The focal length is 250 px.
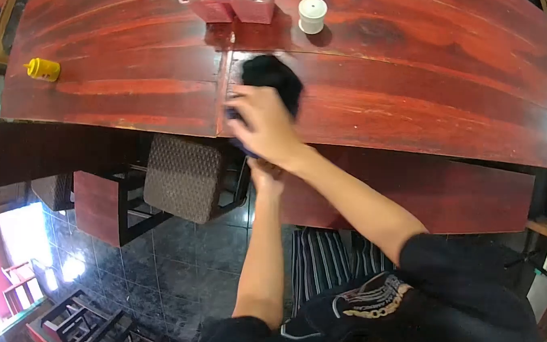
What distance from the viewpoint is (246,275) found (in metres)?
0.396

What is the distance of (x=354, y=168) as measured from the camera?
2.574 feet

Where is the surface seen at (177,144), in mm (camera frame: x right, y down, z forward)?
(-325, -86, 795)

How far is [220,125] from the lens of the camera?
0.482 metres

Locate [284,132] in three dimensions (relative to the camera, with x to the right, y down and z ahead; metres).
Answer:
(0.017, -0.060, 0.387)

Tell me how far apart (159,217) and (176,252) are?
1.422 feet

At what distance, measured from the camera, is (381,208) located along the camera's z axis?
34.9cm

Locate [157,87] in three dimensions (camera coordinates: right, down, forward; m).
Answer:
(-0.261, -0.184, 0.490)

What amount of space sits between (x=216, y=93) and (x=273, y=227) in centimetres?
28.7

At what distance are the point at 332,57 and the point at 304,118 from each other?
0.139 m

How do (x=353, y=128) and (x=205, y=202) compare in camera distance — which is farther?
(x=205, y=202)

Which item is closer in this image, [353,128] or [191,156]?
[353,128]

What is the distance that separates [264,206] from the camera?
466mm

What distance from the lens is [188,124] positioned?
49.1 cm

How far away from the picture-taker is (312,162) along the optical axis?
0.384m

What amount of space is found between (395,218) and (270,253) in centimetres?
21.9

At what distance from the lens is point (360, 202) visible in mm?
367

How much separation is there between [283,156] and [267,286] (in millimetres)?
211

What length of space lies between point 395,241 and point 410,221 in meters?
0.037

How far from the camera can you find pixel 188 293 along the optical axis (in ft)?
4.758
